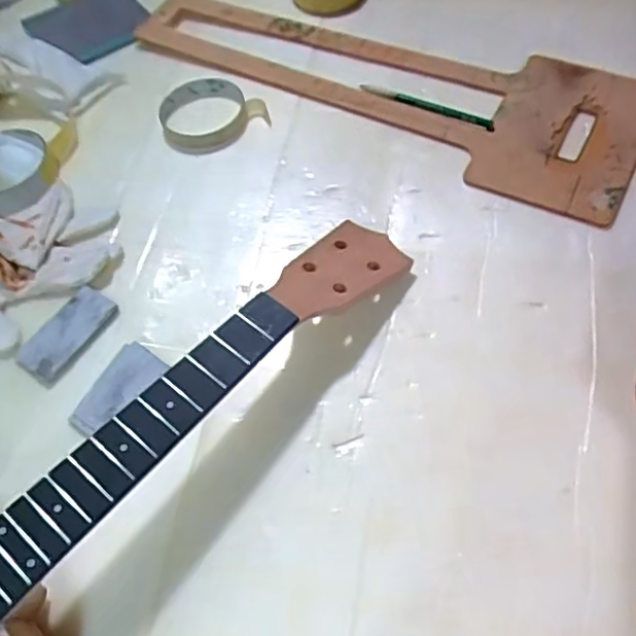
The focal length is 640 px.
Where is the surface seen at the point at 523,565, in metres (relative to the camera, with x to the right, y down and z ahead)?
(0.125, 0.151, 0.394)

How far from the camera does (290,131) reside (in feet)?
1.968

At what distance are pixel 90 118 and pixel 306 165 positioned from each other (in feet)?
0.762

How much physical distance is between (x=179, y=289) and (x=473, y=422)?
0.253 metres

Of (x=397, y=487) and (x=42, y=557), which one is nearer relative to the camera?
(x=42, y=557)

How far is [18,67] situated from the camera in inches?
26.51

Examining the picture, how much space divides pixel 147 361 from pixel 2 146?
291 mm

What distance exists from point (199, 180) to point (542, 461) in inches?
14.46

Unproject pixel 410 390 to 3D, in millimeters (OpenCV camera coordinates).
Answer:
(65, 51, 457)

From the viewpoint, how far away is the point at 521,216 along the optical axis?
0.522 m

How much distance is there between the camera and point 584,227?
1.679 feet

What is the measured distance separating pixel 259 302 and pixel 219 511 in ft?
0.493

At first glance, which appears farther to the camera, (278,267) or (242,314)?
(278,267)

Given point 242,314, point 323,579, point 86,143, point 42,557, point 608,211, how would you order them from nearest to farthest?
point 42,557 → point 323,579 → point 242,314 → point 608,211 → point 86,143

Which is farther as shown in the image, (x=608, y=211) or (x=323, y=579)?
(x=608, y=211)

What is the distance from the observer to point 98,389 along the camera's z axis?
471 millimetres

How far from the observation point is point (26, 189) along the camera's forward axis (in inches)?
23.03

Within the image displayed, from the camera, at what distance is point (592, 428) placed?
0.434m

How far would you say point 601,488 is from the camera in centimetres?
41.1

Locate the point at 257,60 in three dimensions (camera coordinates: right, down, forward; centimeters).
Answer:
(-6.0, -25.7, 64.2)

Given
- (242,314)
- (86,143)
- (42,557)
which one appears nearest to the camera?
(42,557)

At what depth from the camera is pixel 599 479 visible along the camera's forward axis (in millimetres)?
414

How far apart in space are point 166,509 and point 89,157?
0.350 m
